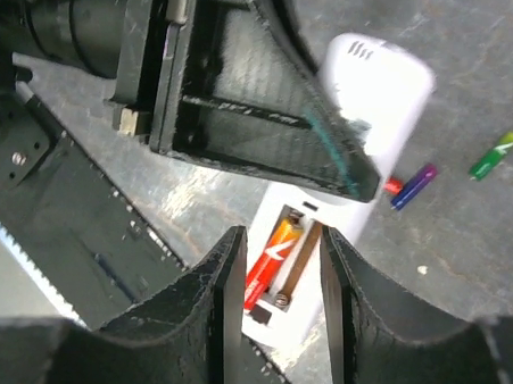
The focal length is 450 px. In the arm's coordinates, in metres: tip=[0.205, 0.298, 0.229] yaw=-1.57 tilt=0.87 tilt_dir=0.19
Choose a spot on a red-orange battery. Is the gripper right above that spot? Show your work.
Red-orange battery: at (288, 232)
Spot straight below the gripper: (302, 221)
Offset right in the picture ≈ -0.006 m
Offset up in the picture ≈ -0.005 m
Picture right, in the arm's axes = (cos(yaw), sin(yaw)) = (cos(-1.57), sin(-1.57)) = (0.001, -1.000)
Picture up, in the arm's axes = (-sin(yaw), cos(yaw)) = (1.000, 0.001)
Move = offset right * picture right + offset up * picture up = -0.006 * (0.001, -1.000) + (-0.005) * (1.000, 0.001) = (-0.005, 0.006) m
Target = tip + move = (0.205, 0.298) + (-0.005, 0.006) = (0.200, 0.304) m
Length of the move = sqrt((-0.005)^2 + 0.006^2) = 0.008 m
Lined up (within 0.02 m)? 0.008 < 0.02, so yes
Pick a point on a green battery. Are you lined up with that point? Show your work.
Green battery: at (478, 172)
Spot straight below the gripper: (302, 221)
Offset right in the picture ≈ 0.102 m
Offset up in the picture ≈ 0.017 m
Picture right, in the arm's axes = (cos(yaw), sin(yaw)) = (cos(-1.57), sin(-1.57)) = (0.001, -1.000)
Picture up, in the arm's axes = (-sin(yaw), cos(yaw)) = (1.000, 0.001)
Move = offset right * picture right + offset up * picture up = 0.102 * (0.001, -1.000) + 0.017 * (1.000, 0.001) = (0.017, -0.102) m
Target = tip + move = (0.205, 0.298) + (0.017, -0.102) = (0.222, 0.196) m
Length of the move = sqrt(0.017^2 + (-0.102)^2) = 0.103 m
Lined up (within 0.02 m)? 0.103 >= 0.02, so no
